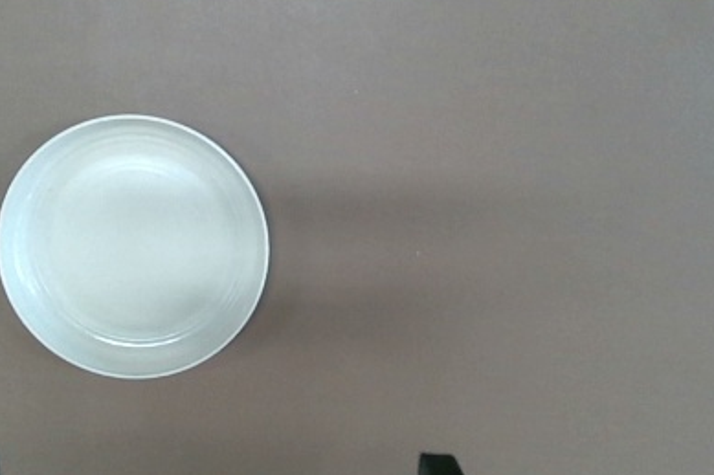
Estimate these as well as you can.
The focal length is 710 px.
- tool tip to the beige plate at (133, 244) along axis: 0.378m
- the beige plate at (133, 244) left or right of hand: Left
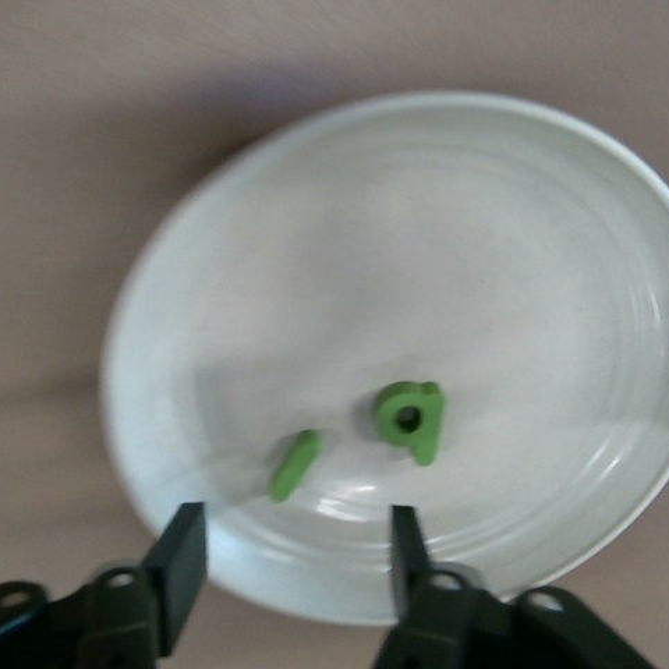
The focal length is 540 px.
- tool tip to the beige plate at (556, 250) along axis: 0.022m
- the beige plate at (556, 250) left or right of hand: Right
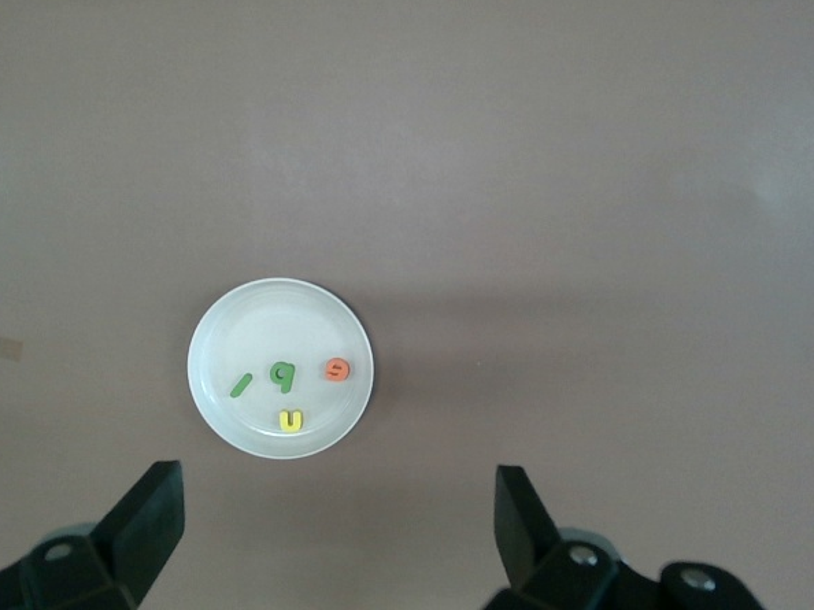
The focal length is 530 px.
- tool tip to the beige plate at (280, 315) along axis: 0.417m
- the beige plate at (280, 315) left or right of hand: Left
